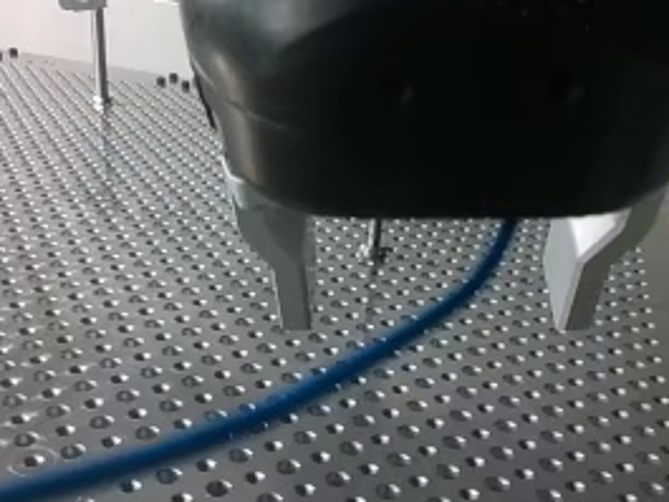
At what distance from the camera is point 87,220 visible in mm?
507

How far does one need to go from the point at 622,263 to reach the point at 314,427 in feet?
0.946

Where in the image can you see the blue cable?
(337, 369)

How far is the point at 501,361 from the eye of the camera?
38.0cm

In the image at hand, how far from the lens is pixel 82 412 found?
0.321 m

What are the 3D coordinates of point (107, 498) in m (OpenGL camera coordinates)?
(-0.081, -0.088, -0.275)

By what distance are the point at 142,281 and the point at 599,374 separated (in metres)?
0.250

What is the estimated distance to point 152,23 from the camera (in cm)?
139.8

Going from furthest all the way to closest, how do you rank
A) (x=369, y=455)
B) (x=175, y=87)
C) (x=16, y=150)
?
(x=175, y=87) → (x=16, y=150) → (x=369, y=455)

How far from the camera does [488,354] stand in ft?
1.266

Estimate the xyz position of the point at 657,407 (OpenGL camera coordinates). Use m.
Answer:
(0.152, -0.074, -0.352)

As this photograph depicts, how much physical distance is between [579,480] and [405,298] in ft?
0.535

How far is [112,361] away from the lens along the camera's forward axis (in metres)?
0.358

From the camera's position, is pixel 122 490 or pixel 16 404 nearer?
pixel 122 490

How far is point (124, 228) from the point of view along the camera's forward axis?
0.499 meters

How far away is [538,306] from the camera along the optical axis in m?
0.446

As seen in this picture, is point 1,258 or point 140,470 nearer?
point 140,470

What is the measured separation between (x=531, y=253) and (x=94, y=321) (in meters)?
0.286
